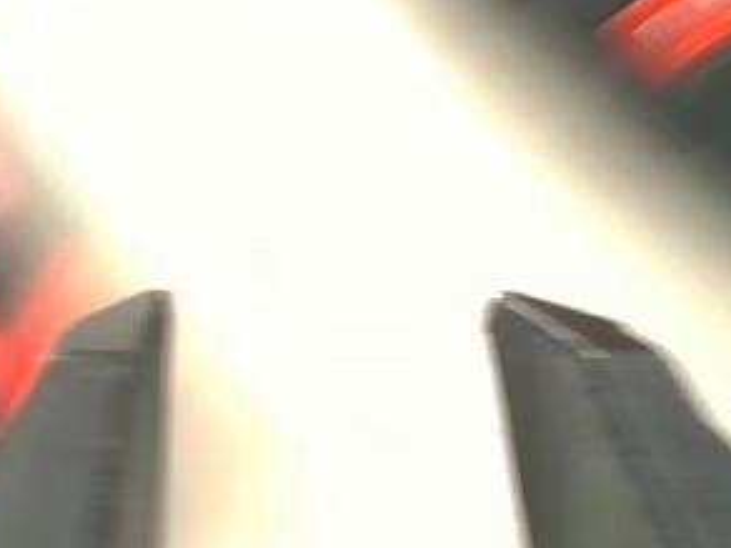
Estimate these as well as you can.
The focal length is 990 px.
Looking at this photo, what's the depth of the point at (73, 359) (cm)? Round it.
Around 8 centimetres.
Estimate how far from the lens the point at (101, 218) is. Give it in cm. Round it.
Maybe 18 centimetres.
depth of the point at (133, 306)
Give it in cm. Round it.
9 centimetres from the camera.
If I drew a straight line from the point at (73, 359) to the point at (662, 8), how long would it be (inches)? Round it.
It's about 6 inches.
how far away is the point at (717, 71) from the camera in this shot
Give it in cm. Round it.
Roughly 17 centimetres from the viewpoint.
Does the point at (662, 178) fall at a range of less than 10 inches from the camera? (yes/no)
Yes
